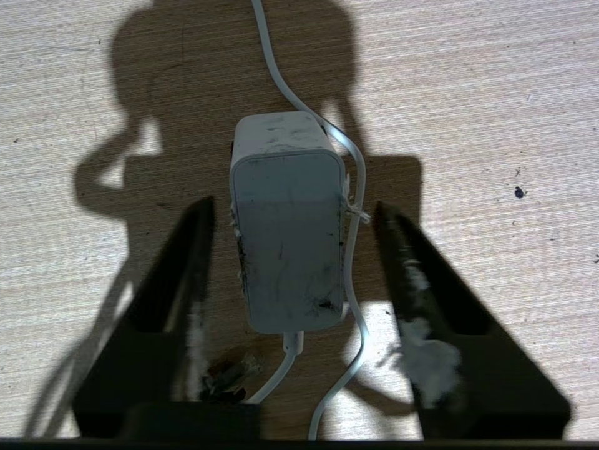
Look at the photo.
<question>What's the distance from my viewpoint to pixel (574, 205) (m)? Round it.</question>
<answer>~0.17 meters.</answer>
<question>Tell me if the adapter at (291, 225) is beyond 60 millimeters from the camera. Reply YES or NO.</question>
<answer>YES.</answer>
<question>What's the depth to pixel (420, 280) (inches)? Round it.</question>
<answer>~4 inches.</answer>
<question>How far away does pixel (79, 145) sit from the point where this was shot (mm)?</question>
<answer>~148 millimeters.</answer>
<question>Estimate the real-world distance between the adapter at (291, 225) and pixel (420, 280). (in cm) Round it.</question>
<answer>~4 centimeters.</answer>
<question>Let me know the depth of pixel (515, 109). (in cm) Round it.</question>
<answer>~17 centimeters.</answer>
